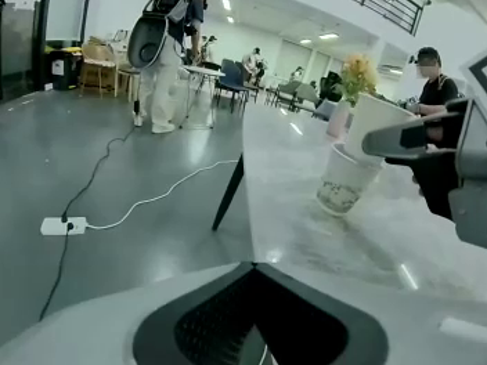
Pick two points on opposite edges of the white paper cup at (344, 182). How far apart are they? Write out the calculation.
Real size ≈ 5.7 cm
Edges: (324, 172), (363, 192)
Size in pixels = √((363 − 324)² + (192 − 172)²) = 44 px
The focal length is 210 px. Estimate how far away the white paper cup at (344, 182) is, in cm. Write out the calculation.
Depth = focal length × real size / size in pixels = 210 × 5.7 / 44 = 27.2 cm
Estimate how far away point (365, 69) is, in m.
0.62
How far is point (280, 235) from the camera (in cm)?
22.1
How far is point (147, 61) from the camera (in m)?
1.52
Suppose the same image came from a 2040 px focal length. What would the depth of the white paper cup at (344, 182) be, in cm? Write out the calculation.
Depth = focal length × real size / size in pixels = 2040 × 5.7 / 44 = 264.3 cm
